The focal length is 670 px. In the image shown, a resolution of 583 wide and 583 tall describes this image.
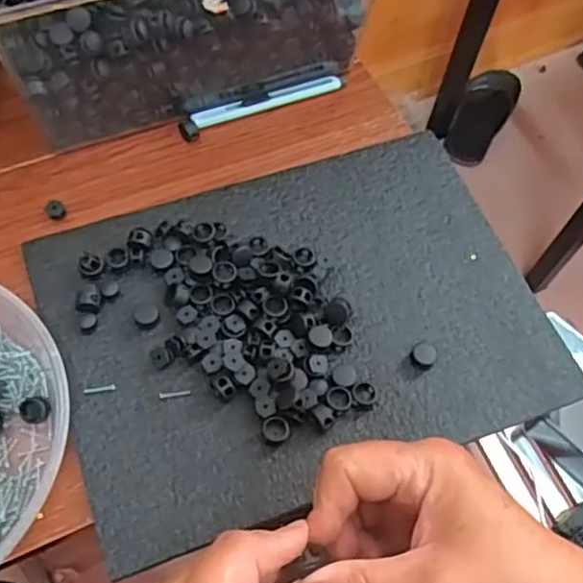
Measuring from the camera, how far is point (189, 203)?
1.730 ft

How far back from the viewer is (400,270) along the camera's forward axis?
50.1 cm

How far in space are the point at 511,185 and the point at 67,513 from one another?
1.117 metres

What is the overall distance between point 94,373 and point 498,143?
113.2 cm

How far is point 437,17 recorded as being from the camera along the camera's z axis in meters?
1.234

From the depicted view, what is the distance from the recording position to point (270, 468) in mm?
417

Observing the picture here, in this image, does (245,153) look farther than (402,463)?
Yes

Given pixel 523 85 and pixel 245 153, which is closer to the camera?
pixel 245 153

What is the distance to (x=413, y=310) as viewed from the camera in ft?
1.588

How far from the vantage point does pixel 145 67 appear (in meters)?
0.522

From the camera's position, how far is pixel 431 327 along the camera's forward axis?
0.477 meters

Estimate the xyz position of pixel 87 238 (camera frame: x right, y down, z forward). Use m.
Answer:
(-0.154, -0.040, 0.508)

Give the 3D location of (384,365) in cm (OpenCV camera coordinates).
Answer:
(6.4, 5.1, 45.8)

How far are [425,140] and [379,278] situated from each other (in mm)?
151

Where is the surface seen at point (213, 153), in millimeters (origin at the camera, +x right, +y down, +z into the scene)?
(-65, -115, 563)

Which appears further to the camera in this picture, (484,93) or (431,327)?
(484,93)

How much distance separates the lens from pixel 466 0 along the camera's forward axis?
1.203m

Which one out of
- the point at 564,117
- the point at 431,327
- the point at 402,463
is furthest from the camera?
the point at 564,117

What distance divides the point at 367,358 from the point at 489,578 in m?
0.227

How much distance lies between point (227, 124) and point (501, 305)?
277mm

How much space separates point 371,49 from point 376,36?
0.027m

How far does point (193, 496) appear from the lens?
40.5 cm

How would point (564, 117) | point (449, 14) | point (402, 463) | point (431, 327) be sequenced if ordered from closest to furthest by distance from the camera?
1. point (402, 463)
2. point (431, 327)
3. point (449, 14)
4. point (564, 117)
